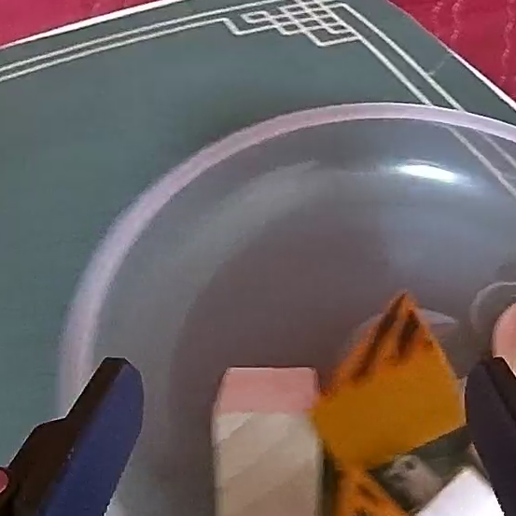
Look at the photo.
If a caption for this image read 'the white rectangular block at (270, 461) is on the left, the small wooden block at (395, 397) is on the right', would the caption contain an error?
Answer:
no
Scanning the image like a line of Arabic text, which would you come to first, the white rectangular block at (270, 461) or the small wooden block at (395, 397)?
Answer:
the small wooden block
